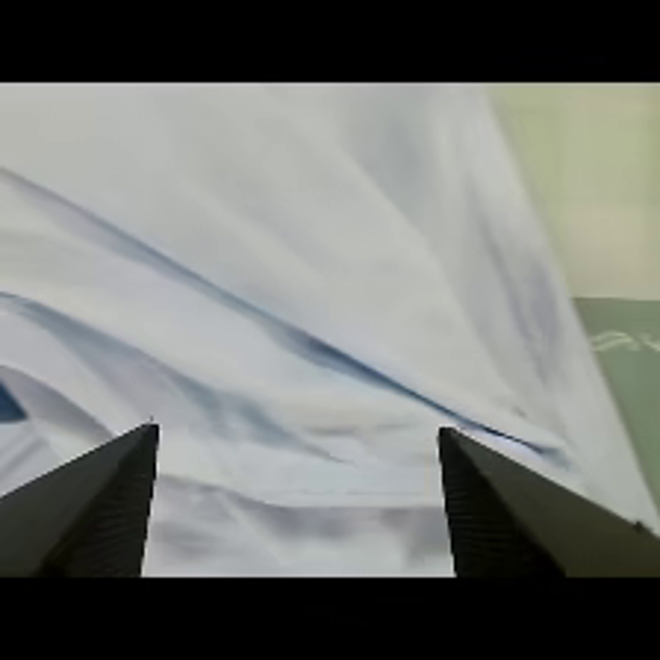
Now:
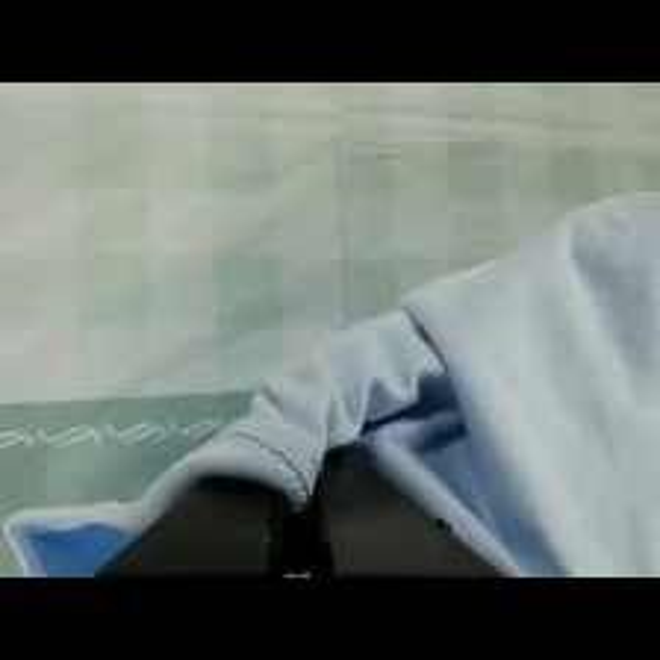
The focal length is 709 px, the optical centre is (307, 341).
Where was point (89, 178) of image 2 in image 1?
out of view
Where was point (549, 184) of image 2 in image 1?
out of view
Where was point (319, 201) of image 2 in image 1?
out of view
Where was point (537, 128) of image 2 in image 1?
out of view
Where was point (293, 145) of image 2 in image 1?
out of view
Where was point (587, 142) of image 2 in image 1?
out of view
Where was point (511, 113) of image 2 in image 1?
out of view
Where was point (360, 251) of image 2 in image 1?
out of view
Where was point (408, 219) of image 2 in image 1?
out of view
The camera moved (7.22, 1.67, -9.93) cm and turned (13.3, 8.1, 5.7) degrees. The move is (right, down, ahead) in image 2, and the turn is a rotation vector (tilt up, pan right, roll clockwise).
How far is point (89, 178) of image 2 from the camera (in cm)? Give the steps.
In image 1: out of view, so can't triangulate
Depth by eye: about 39.7 cm
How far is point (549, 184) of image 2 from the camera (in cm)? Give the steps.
In image 1: out of view, so can't triangulate
Depth by eye: about 48.0 cm
